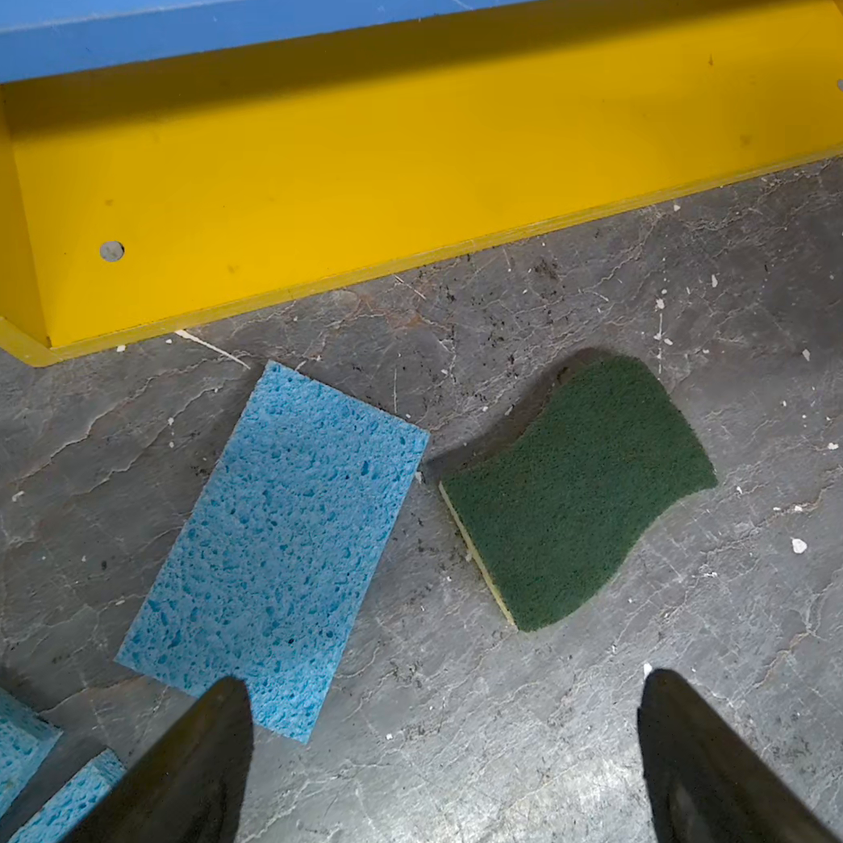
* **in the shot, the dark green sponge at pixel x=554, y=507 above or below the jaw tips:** Above.
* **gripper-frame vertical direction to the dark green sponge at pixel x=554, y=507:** Down.
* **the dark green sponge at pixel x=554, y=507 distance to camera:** 22.6 cm.
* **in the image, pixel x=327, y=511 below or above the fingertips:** Above.
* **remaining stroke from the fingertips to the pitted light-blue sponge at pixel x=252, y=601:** 9.2 cm.
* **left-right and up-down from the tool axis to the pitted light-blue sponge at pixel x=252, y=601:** 7.5 cm left, then 6.8 cm down.
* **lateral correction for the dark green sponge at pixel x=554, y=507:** Right.
